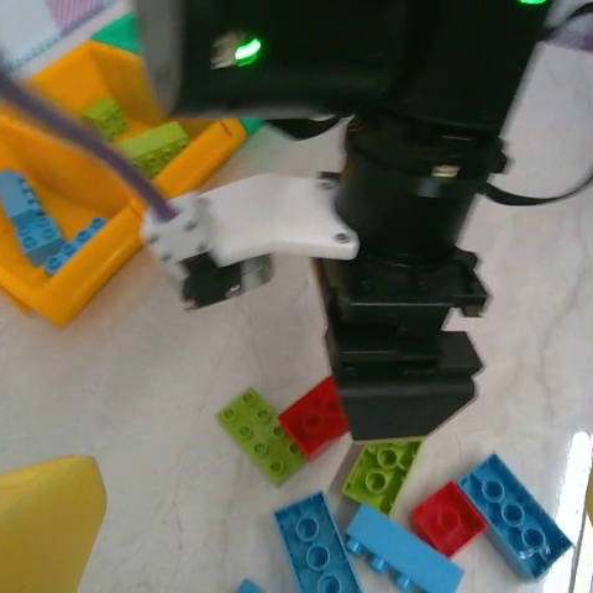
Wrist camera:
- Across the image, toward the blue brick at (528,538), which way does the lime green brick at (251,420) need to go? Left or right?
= right
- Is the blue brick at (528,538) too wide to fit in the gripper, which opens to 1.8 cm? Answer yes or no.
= Yes
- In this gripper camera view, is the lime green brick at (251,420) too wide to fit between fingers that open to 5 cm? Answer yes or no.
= No
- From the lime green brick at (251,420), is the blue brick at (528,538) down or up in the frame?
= down
